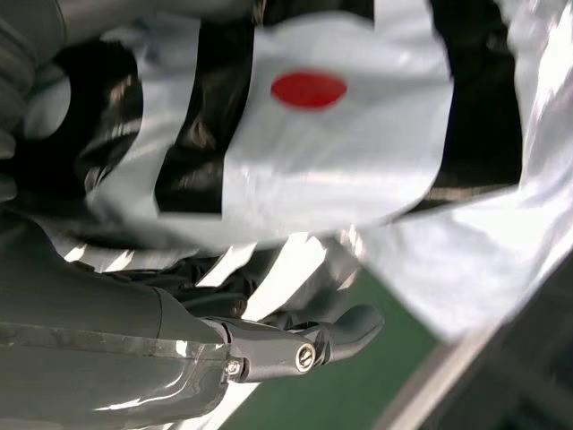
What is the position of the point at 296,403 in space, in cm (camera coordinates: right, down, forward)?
(1.2, 21.6, 43.8)

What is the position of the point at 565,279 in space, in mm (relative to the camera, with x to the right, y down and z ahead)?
(1552, 357, 2159)

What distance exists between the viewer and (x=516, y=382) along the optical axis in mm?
2043

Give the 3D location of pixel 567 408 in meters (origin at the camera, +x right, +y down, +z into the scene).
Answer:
(1.386, 0.958, 1.907)

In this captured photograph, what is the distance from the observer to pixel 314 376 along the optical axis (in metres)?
0.436

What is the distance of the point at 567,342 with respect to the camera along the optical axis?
6.767ft

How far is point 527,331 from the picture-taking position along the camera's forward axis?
7.007ft

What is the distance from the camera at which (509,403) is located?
6.781ft

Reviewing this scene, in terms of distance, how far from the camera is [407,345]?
0.516m

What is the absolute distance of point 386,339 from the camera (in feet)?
1.596

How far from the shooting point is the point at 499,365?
2.105 metres

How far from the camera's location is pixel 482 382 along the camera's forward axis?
2132 mm
